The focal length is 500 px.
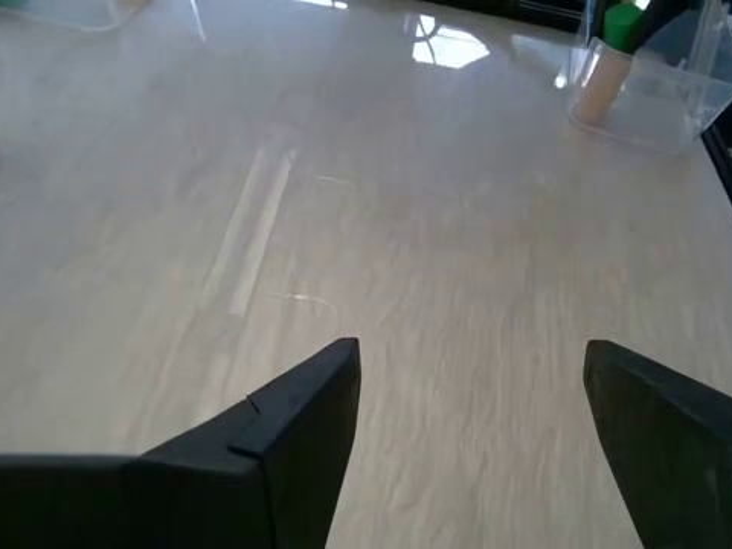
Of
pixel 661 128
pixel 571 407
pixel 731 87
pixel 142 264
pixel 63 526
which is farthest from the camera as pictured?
pixel 661 128

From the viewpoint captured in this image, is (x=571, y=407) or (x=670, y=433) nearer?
(x=670, y=433)

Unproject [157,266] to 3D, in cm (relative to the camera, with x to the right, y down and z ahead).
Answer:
(-12.9, -0.5, 32.3)

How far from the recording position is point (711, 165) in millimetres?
452

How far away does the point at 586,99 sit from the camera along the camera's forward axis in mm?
448

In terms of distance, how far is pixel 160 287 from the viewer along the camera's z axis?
314 mm

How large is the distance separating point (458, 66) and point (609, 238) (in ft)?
0.83

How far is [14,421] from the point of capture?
25.9 cm

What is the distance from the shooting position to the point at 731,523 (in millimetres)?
57

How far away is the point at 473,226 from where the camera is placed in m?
0.37

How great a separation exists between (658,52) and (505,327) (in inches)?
18.32

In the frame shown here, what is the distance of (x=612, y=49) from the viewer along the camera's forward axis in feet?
1.34

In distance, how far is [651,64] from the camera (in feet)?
1.31

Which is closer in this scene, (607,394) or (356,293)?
(607,394)

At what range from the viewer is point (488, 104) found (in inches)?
18.73

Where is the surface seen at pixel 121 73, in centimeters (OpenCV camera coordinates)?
(-20.8, -17.2, 44.4)

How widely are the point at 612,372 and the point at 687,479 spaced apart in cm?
2.4

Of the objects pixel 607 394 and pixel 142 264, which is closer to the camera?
pixel 607 394

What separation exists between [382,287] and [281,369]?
0.279 ft

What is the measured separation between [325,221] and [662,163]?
0.33m

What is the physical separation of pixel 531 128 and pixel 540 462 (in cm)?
31.7

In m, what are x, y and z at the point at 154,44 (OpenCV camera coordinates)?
(-0.194, -0.213, 0.478)

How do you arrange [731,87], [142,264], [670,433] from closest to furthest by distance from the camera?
[670,433], [142,264], [731,87]
